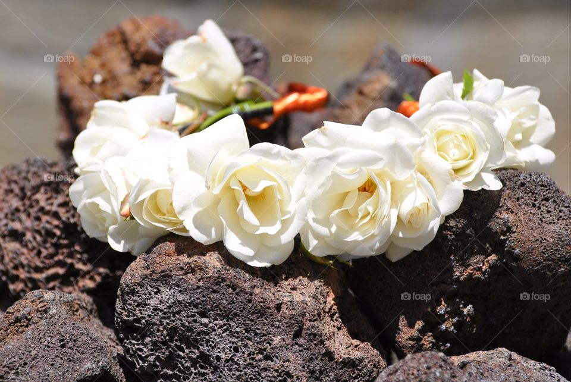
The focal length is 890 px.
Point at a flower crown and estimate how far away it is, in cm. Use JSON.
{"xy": [301, 185], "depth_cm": 34.6}
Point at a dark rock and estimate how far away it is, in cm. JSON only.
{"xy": [239, 319], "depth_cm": 34.9}
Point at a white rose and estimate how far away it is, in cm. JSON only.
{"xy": [240, 194], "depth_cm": 34.4}
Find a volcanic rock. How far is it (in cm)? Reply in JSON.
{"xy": [134, 71], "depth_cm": 52.8}
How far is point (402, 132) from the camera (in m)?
0.354
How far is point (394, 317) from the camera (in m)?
0.371
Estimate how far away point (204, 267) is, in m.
0.351
